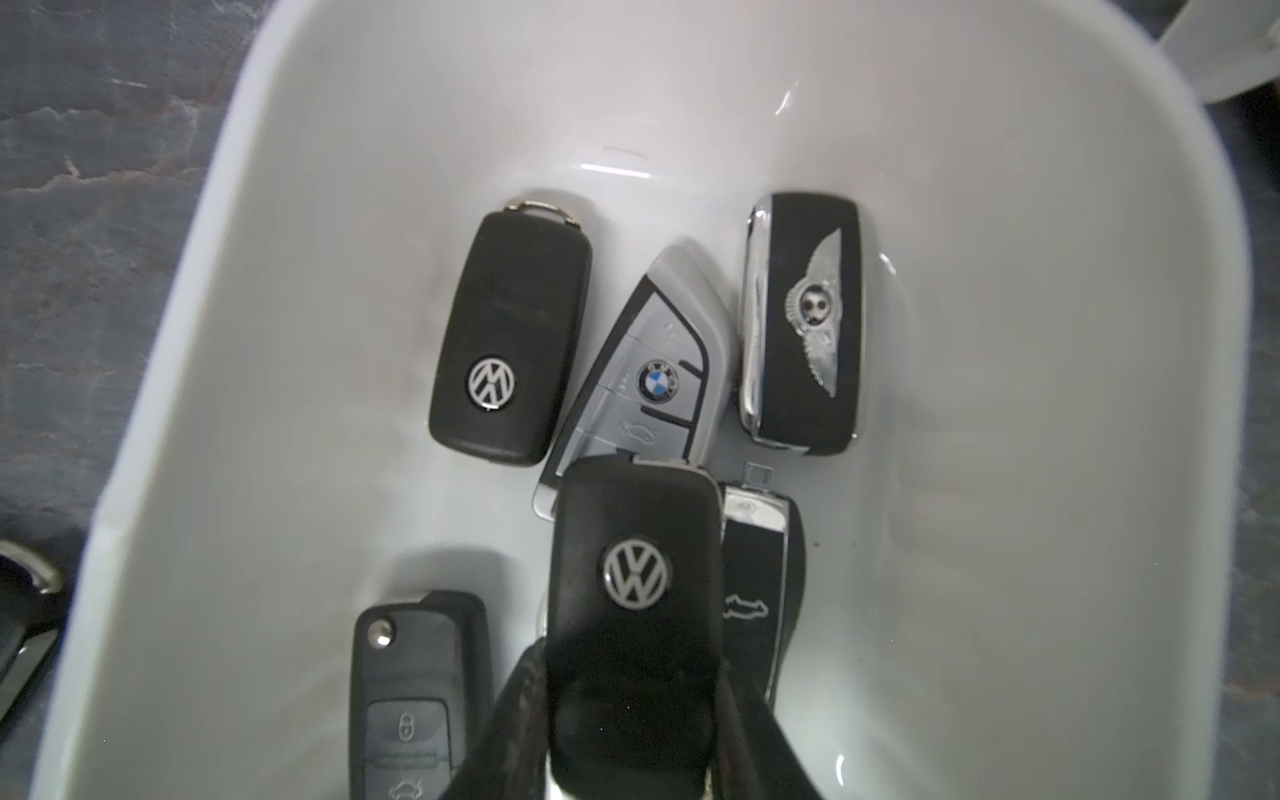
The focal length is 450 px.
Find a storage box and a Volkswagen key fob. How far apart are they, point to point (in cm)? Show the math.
Storage box: at (278, 278), depth ≈ 8.0 cm
Volkswagen key fob: at (635, 555), depth ≈ 8.2 cm
Gap across the image ≈ 7.9 cm
Depth gap = 8.2 - 8.0 = 0.2 cm
Total distance = sqrt(gap across the image^2 + depth gap^2) = sqrt(7.9^2 + 0.2^2) = 7.9 cm
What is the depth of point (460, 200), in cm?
12.2
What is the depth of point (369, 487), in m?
0.116
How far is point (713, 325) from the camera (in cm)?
12.5
